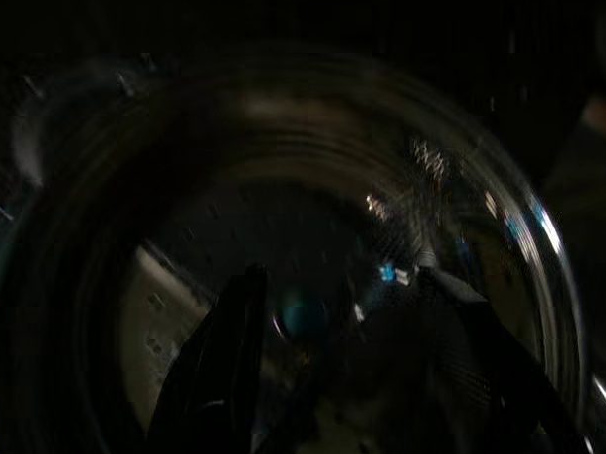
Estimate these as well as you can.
Does the camera see the surface at <219, 305> at a greater distance than the surface at <167, 56>?
no
State how much farther from the camera the surface at <119, 32> is than the surface at <47, 214>.
3.2 centimeters
Give me the depth of the surface at <463, 359>.
8.0 centimeters
Please report the distance between the lens and the surface at <128, 49>.
19.1 centimeters
